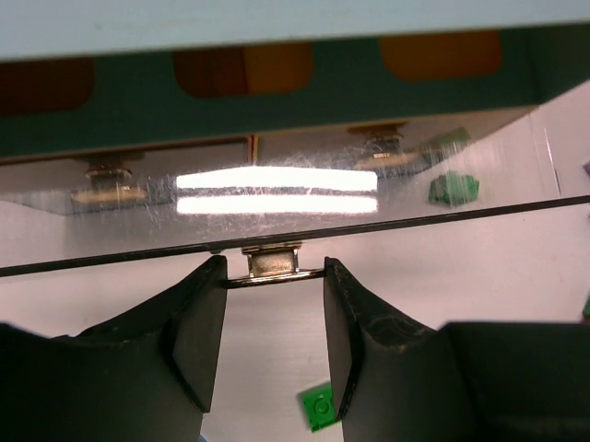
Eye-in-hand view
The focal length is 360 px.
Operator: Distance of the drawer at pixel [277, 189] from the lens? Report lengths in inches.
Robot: Approximately 13.3 in.
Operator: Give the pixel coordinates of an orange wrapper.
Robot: I don't see an orange wrapper.
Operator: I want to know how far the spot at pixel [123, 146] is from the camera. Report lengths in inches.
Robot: 6.9 in, roughly.
